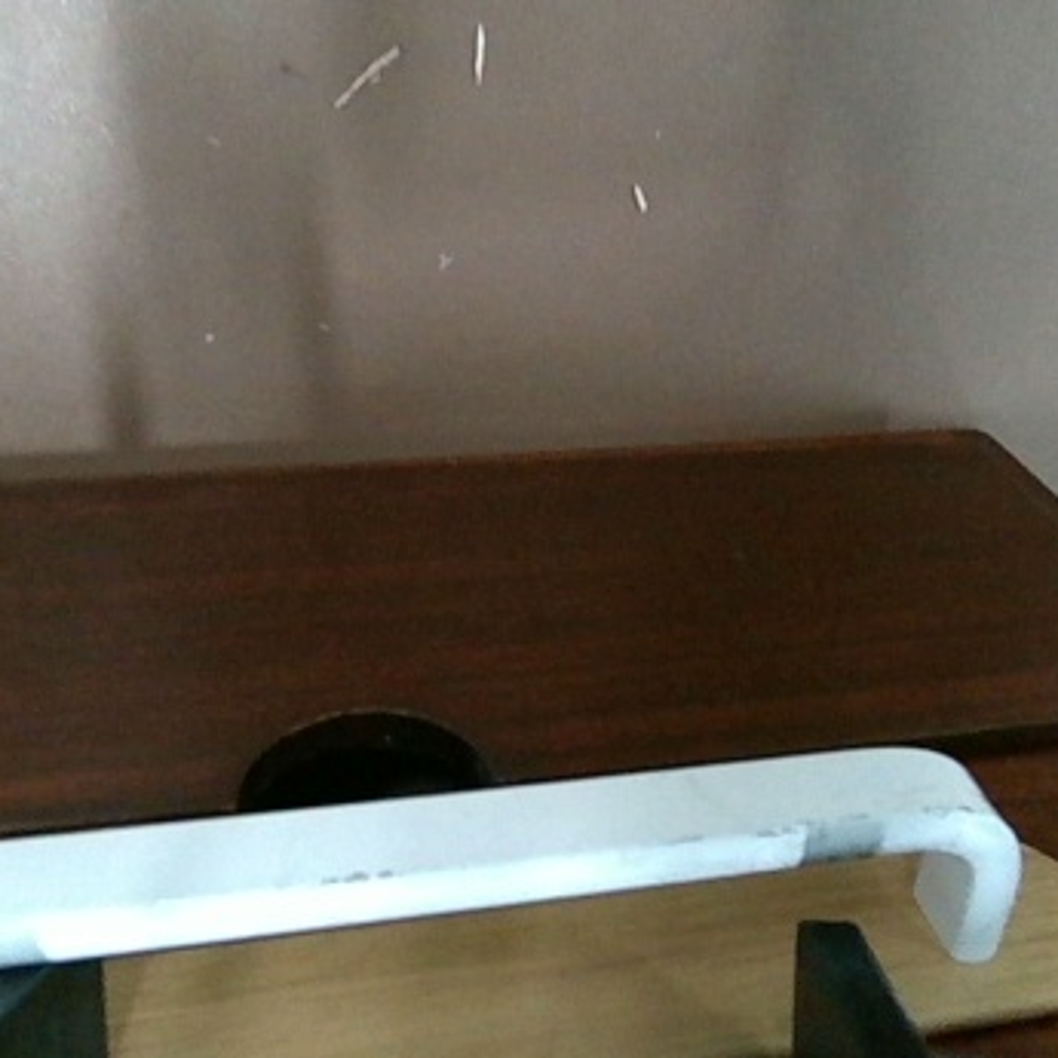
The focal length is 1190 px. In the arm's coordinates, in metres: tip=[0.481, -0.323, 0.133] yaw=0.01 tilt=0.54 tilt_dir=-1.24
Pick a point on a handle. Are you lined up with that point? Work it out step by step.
Handle: at (302, 884)
Where the gripper would land: (447, 953)
Gap right in the image ≈ -0.016 m
Gap up in the image ≈ 0.034 m
Image right, in the arm's axes = (cos(yaw), sin(yaw)) = (cos(0.01), sin(0.01)) = (1.000, 0.010)
Image up, in the arm's axes = (-sin(yaw), cos(yaw)) = (-0.010, 1.000)
Move = gap right × image right + gap up × image up = -0.016 × (1.000, 0.010) + 0.034 × (-0.010, 1.000) = (-0.016, 0.034) m
Goal = tip + move = (0.481, -0.323) + (-0.016, 0.034) = (0.465, -0.289) m
Distance to move = √((-0.016)² + 0.034²) = 0.038 m
Lined up (within 0.02 m)? 0.038 ≥ 0.02, so no
